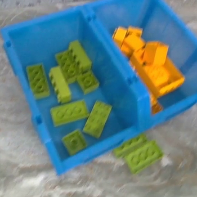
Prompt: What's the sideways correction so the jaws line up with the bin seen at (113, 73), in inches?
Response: 1.5 in right.

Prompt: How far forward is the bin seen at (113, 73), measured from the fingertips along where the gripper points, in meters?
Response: Roughly 0.258 m.

